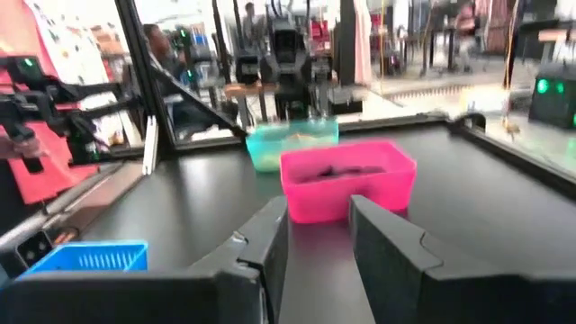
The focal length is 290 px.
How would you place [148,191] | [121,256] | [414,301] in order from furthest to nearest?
[148,191]
[121,256]
[414,301]

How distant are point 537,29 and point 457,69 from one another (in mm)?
1046

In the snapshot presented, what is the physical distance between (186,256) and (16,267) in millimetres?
206

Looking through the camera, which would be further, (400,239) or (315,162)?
(315,162)

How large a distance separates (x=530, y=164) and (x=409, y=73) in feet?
11.704

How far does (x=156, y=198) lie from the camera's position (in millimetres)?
578

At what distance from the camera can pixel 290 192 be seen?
397mm

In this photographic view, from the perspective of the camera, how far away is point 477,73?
11.188 feet

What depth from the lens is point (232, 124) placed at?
2.631ft

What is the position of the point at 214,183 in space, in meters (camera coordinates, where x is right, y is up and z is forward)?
(-0.148, -0.045, 0.610)

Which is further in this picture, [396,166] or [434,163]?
[434,163]

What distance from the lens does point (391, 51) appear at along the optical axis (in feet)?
11.706

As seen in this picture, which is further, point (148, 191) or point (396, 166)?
point (148, 191)

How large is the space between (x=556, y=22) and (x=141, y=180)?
10.923 ft

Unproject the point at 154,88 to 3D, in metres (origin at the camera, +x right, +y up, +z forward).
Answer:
(-0.335, 0.186, 0.744)

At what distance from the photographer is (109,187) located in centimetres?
63.5

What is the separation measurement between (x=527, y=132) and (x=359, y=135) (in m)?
2.230

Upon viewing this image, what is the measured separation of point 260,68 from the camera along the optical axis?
55.3 centimetres

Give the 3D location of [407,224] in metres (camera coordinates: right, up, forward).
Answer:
(0.033, -0.017, 0.078)

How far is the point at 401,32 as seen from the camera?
3500 millimetres

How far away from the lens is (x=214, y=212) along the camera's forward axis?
499 mm

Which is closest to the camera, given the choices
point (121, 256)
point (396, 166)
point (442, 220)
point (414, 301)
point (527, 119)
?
point (414, 301)
